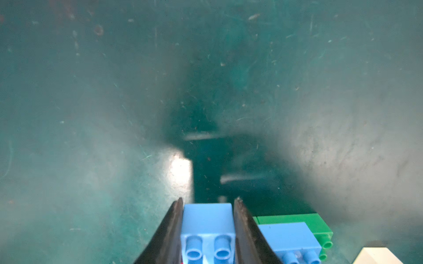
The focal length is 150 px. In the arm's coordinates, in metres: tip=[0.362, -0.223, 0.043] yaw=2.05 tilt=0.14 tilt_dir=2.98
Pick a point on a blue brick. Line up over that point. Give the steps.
Blue brick: pixel (206, 220)
Going straight down, the gripper lands at: (210, 211)
Error right in the picture ≈ -0.002 m
Error up in the picture ≈ 0.002 m
Picture right, in the arm's axes = (cos(yaw), sin(yaw)) = (cos(2.05), sin(2.05)) = (-0.461, 0.887)
Picture up, in the arm's axes = (-sin(yaw), cos(yaw)) = (-0.887, -0.461)
Move = error right × picture right + error up × picture up = -0.002 × (-0.461, 0.887) + 0.002 × (-0.887, -0.461) = (-0.001, -0.003) m
Goal = tip + move = (0.362, -0.223) + (-0.001, -0.003) = (0.361, -0.226) m
Distance to move = √((-0.001)² + (-0.003)²) = 0.003 m
Lined up to begin with (within 0.02 m)? 0.003 < 0.02, so yes
